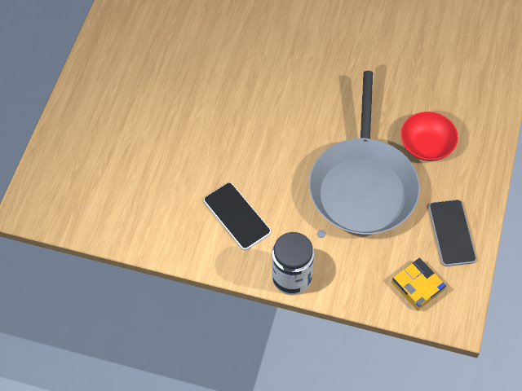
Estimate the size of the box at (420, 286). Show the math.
True span ≈ 8.4 cm
Endpoints: (404, 268), (432, 298)
Span in pixels = sqrt((432 - 404)^2 + (298 - 268)^2) = 41 px
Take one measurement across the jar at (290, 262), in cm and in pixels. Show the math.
True span ≈ 8.0 cm
Endpoints: (273, 262), (313, 263)
Span in pixels = sqrt((313 - 273)^2 + (263 - 262)^2) = 40 px
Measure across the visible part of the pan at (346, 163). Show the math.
True span ≈ 19.9 cm
Endpoints: (309, 180), (389, 145)
Span in pixels = sqrt((389 - 309)^2 + (180 - 145)^2) = 87 px
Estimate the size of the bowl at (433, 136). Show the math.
True span ≈ 12.5 cm
Endpoints: (401, 136), (457, 136)
Span in pixels = 457 - 401 = 56 px
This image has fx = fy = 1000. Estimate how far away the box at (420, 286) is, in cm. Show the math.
Distance from the camera = focal length * true span / span in pixels = 1000 * 8.4 / 41 = 204.9 cm
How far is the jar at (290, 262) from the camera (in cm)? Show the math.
Distance from the camera = focal length * true span / span in pixels = 1000 * 8.0 / 40 = 200.0 cm
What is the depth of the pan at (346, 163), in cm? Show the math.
Distance from the camera = focal length * true span / span in pixels = 1000 * 19.9 / 87 = 228.7 cm
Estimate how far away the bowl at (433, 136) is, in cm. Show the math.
Distance from the camera = focal length * true span / span in pixels = 1000 * 12.5 / 56 = 223.2 cm
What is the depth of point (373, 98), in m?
2.327
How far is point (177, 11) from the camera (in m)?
2.455
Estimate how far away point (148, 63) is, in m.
2.380
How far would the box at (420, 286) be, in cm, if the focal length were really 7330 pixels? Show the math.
Distance from the camera = focal length * true span / span in pixels = 7330 * 8.4 / 41 = 1501.8 cm
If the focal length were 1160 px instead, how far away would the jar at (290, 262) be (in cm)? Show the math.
Distance from the camera = focal length * true span / span in pixels = 1160 * 8.0 / 40 = 232.0 cm
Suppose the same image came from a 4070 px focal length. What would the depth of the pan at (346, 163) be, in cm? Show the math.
Distance from the camera = focal length * true span / span in pixels = 4070 * 19.9 / 87 = 931.0 cm
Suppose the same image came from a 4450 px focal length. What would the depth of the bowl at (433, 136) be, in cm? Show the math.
Distance from the camera = focal length * true span / span in pixels = 4450 * 12.5 / 56 = 993.3 cm
